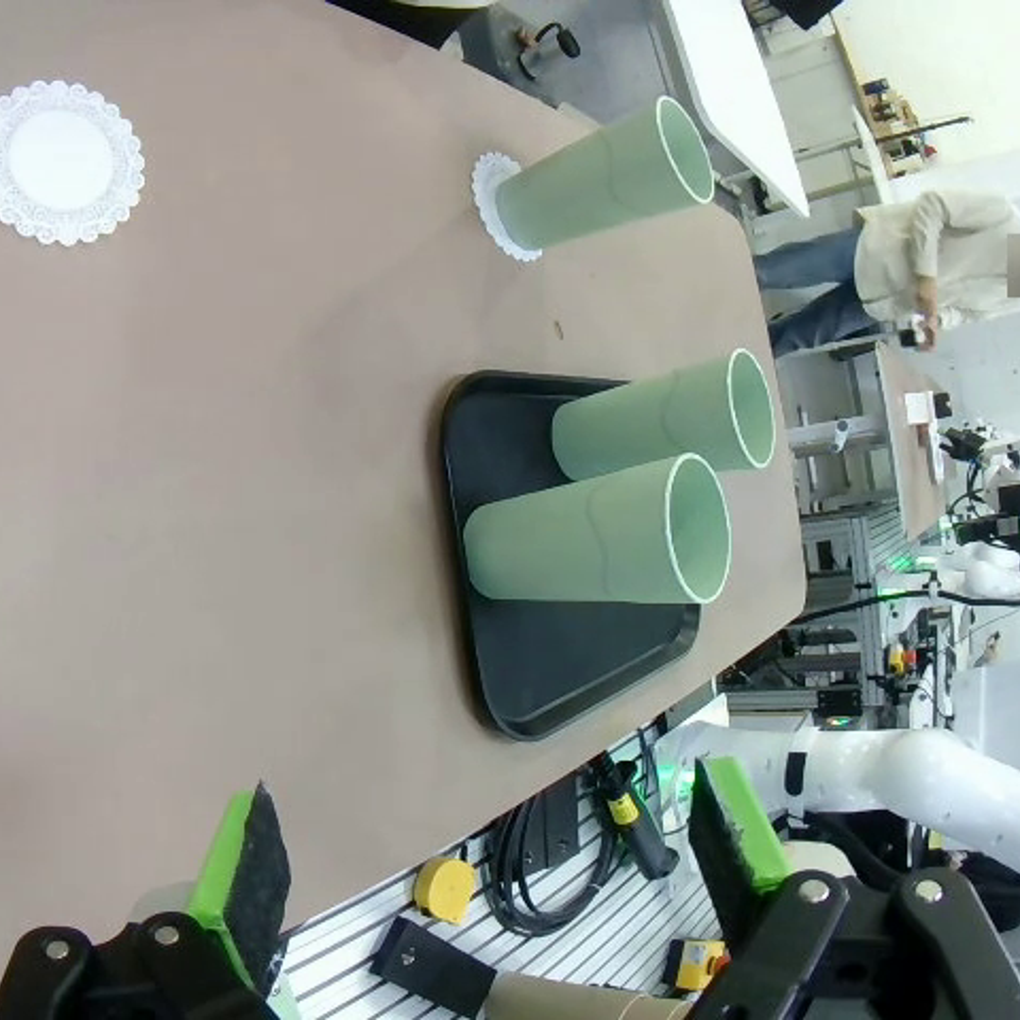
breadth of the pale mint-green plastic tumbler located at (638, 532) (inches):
2.8
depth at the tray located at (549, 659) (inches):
22.4
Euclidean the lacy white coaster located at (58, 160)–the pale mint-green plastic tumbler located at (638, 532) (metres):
0.362
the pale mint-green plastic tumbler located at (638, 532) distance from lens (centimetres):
40.9
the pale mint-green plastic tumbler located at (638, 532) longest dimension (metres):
0.169
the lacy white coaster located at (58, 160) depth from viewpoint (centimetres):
31.3
